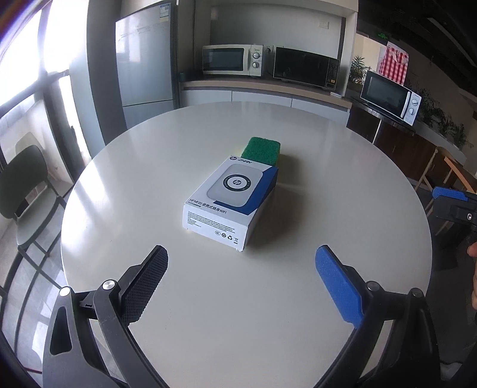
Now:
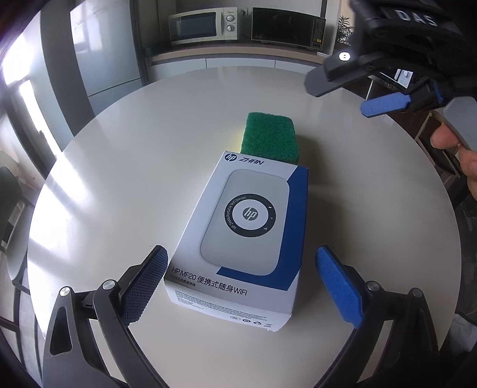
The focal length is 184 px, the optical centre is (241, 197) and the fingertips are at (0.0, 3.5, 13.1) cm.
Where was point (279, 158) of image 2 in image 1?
[262, 162]
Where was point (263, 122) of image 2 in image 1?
[259, 143]
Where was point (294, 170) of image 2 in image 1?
[269, 168]
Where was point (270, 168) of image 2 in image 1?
[255, 165]
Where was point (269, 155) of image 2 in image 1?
[257, 160]
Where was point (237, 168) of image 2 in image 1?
[235, 163]
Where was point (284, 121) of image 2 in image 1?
[274, 144]
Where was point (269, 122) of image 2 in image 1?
[263, 143]
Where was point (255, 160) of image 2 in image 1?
[246, 161]
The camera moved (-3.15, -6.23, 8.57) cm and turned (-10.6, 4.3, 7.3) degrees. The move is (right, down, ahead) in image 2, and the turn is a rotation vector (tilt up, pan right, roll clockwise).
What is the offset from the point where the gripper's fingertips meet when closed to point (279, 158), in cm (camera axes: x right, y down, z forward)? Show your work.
Same point in image 1: (262, 162)
Lens distortion: small
Without the rotation = (262, 162) rotated by (10.6, -4.3, -7.3) degrees = (242, 124)
Disparity in x = 242 - 279 = -37 px
Pixels from centre = 242 - 241 = 1 px
Depth = (focal length * move right - pixels from centre * move ahead) / disparity = (184 * (-3.15) - 1 * 8.57) / (-37) = (-579.6 - 8.57) / (-37) = -588.17 / (-37) = 15.9 cm
Right of the camera: about 3.5 cm
Down from the camera: about -3.5 cm
Offset = (right, down, depth) - fingertips = (3.5, -3.5, 15.9) - (0.0, 3.5, 13.1) = (3.5, -7.0, 2.8) cm
Is that point where the fingertips would close? no
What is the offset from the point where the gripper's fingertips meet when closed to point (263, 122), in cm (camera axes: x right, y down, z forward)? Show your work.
Same point in image 1: (259, 143)
Lens distortion: small
Without the rotation = (259, 143) rotated by (10.6, -4.3, -7.3) degrees = (236, 103)
Disparity in x = 236 - 263 = -27 px
Pixels from centre = 236 - 241 = -5 px
Depth = (focal length * move right - pixels from centre * move ahead) / disparity = (184 * (-3.15) - (-5) * 8.57) / (-27) = (-579.6 - (-42.85)) / (-27) = -536.75 / (-27) = 19.9 cm
Right of the camera: about 2.5 cm
Down from the camera: about -8.6 cm
Offset = (right, down, depth) - fingertips = (2.5, -8.6, 19.9) - (0.0, 3.5, 13.1) = (2.5, -12.1, 6.8) cm
Is that point where the fingertips would close? no
